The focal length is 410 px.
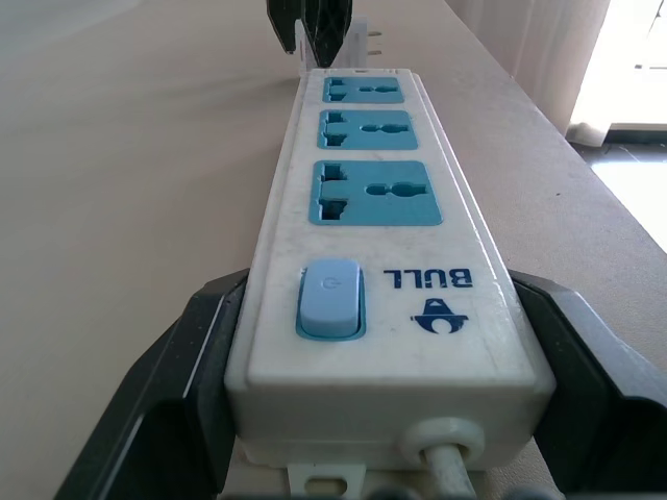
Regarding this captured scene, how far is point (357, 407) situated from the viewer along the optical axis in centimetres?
7.0

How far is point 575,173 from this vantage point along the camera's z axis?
18.4cm

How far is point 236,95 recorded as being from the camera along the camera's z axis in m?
0.26

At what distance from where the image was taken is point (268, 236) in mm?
100

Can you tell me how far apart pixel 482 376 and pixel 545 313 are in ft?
0.06

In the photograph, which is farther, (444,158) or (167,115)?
(167,115)

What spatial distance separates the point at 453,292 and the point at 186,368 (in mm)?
50

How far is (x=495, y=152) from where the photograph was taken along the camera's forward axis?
0.20 meters

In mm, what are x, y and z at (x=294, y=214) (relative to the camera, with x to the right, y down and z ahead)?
(-10, -10, 105)

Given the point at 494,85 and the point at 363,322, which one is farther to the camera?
the point at 494,85

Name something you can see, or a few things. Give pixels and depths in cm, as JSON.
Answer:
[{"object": "pale blue switch", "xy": [330, 298], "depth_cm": 7.5}]

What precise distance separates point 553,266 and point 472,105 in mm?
140

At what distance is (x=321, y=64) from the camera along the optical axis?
0.787 feet

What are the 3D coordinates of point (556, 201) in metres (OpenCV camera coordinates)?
(0.092, -0.021, 0.166)

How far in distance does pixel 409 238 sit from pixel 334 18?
0.18 meters

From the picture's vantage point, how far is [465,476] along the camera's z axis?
0.07m

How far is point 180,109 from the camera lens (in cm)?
24.2

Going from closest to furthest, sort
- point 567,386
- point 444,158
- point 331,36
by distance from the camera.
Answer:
point 567,386
point 444,158
point 331,36
